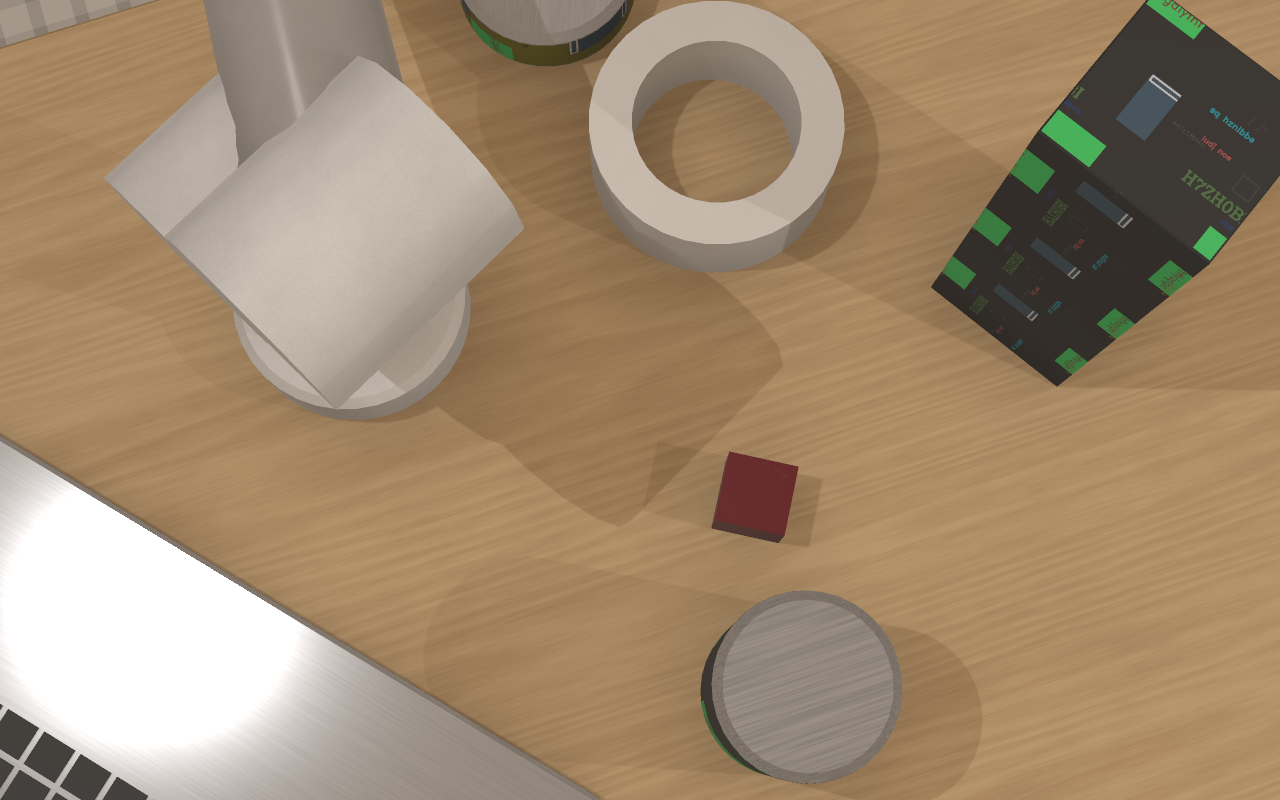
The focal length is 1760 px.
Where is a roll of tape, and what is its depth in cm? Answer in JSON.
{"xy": [740, 60], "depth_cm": 81.0}
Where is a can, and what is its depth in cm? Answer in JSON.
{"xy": [802, 688], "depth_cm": 67.7}
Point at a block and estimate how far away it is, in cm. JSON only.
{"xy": [755, 497], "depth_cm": 77.0}
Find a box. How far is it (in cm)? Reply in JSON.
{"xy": [1120, 192], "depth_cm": 60.4}
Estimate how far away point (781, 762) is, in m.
0.672
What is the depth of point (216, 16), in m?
0.602
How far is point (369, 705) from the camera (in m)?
0.771
